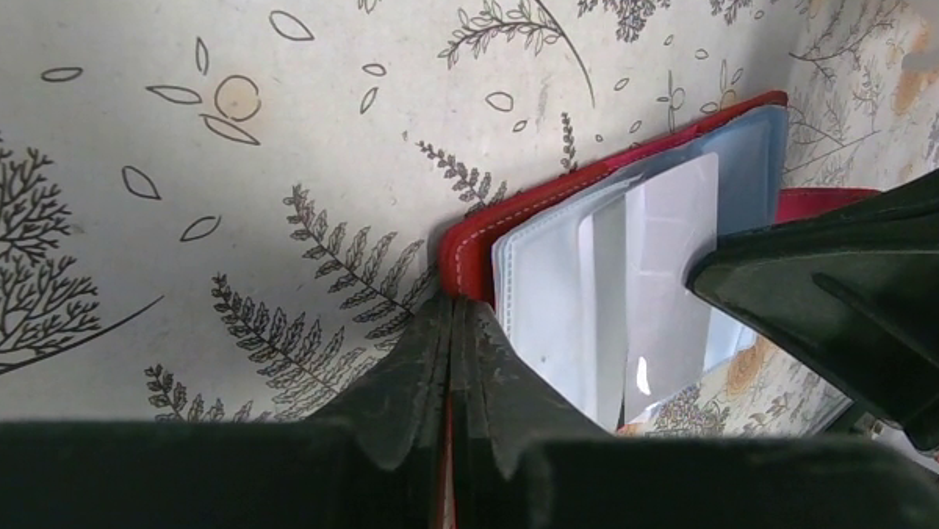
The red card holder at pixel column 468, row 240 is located 18 millimetres from the end effector's fingertips.
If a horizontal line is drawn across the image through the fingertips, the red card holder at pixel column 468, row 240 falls above it.
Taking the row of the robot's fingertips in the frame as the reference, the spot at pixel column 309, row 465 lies below it.
